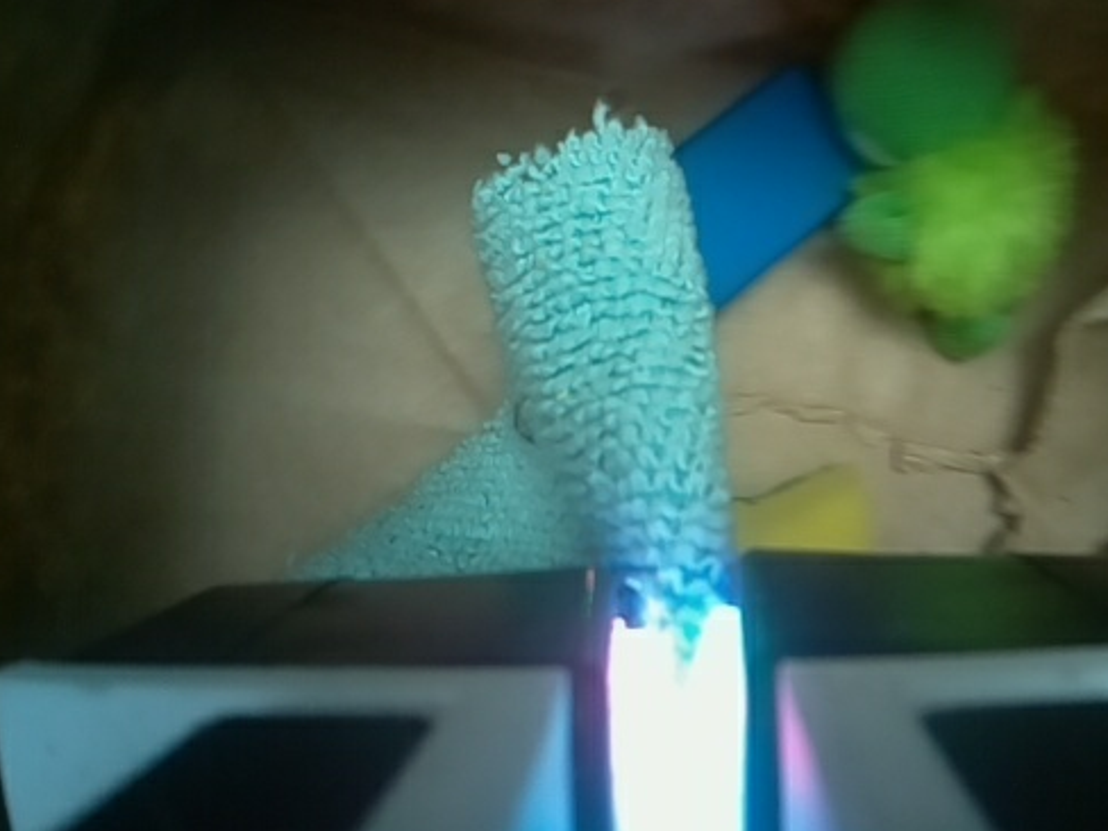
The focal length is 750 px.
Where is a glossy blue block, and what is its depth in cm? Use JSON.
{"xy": [764, 178], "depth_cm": 14.5}
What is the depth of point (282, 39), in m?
0.147
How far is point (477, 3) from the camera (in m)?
0.148
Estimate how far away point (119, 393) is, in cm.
13.5
